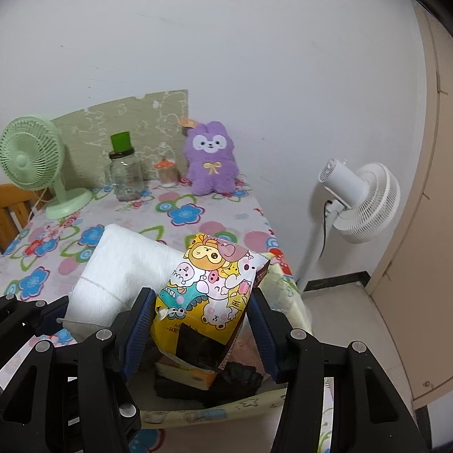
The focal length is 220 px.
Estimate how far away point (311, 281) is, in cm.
108.2
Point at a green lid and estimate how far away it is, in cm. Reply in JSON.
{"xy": [120, 140], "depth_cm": 47.1}
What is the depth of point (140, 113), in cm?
54.3
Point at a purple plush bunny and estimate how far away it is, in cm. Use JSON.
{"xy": [209, 147], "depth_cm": 52.5}
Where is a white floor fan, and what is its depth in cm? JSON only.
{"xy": [366, 202], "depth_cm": 49.1}
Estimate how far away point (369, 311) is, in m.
0.939
